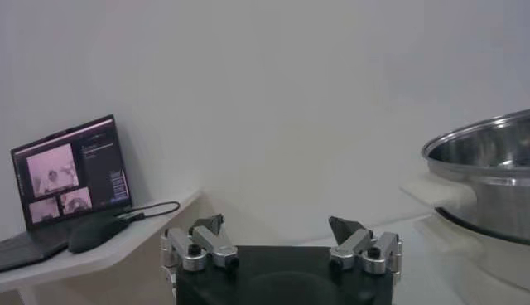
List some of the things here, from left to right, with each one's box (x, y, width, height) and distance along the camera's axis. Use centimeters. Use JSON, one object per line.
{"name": "black laptop", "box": [0, 115, 132, 156], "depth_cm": 76.0}
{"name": "stainless steel pot", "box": [402, 110, 128, 180], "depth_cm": 26.9}

